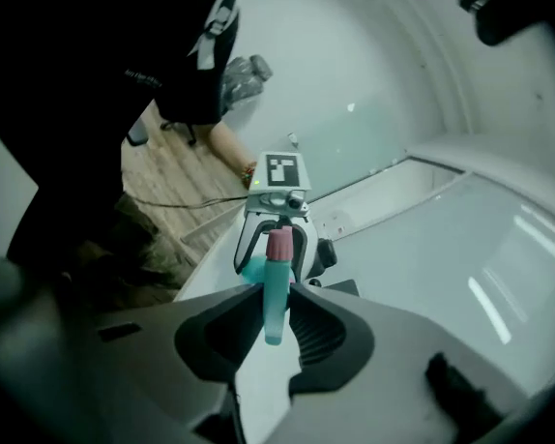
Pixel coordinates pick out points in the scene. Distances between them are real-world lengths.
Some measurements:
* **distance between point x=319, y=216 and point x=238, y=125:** 1.77 m.
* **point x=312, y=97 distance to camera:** 1.43 m.
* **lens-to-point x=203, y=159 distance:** 1.66 m.
